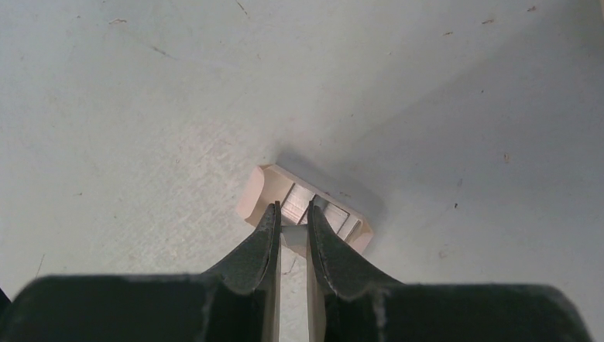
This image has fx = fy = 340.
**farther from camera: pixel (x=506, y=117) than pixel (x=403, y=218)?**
no

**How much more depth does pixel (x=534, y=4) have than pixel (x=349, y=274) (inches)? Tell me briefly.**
By about 2 inches.

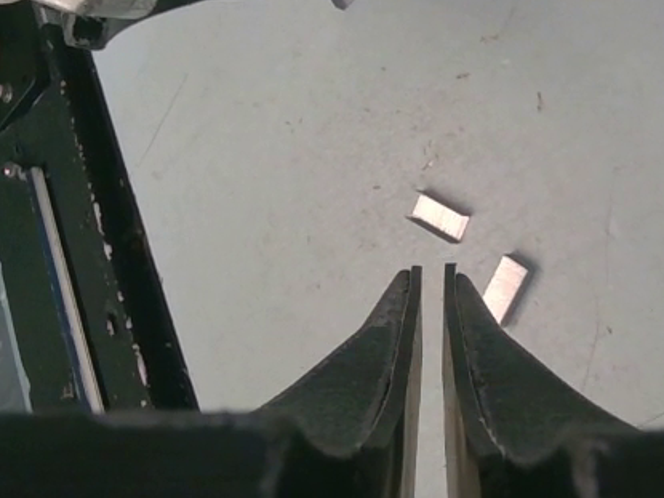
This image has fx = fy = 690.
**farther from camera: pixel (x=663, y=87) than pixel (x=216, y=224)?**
no

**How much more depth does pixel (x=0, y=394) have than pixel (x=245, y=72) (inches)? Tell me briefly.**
By about 6 inches.

